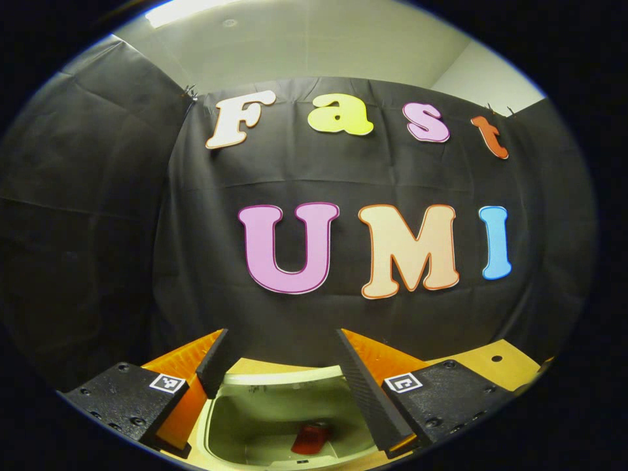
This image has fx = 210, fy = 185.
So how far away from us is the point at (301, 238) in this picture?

approx. 59.9 centimeters

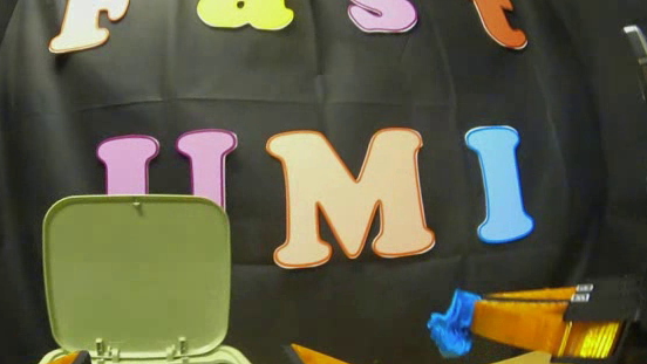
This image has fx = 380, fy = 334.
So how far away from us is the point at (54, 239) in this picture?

approx. 28.3 centimeters

